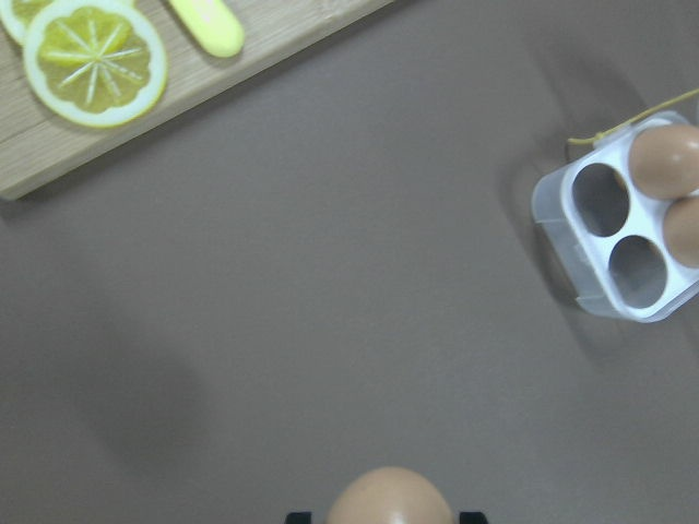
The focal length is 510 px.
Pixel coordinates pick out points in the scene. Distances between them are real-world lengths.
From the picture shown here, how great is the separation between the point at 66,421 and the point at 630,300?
31.2 centimetres

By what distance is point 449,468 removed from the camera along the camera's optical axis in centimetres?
28.9

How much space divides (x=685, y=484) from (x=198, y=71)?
0.386m

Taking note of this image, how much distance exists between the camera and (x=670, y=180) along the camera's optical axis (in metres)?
0.280

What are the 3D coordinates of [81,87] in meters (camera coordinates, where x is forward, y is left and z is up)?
(0.230, 0.122, 0.080)

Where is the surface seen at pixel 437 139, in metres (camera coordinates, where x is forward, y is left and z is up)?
(0.300, -0.052, 0.074)

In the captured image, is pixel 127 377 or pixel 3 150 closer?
pixel 3 150

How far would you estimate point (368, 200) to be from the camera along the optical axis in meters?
0.288

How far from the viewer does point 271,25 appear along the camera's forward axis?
0.862 ft

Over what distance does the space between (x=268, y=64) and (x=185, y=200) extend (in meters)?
0.085

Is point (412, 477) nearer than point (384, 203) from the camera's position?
Yes

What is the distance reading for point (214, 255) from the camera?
10.46 inches

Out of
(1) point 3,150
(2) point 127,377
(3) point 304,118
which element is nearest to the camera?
(1) point 3,150

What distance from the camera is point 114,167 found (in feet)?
0.840

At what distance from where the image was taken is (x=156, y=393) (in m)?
0.255

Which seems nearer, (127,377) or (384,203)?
(127,377)

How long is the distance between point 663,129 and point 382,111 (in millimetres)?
159

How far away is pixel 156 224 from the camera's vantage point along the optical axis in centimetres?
26.0

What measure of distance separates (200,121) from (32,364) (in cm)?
14.5

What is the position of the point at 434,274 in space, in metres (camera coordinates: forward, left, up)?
(0.294, -0.049, -0.006)

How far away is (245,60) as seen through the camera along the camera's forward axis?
0.847 feet

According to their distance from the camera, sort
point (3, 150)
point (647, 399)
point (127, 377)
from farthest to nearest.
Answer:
1. point (647, 399)
2. point (127, 377)
3. point (3, 150)
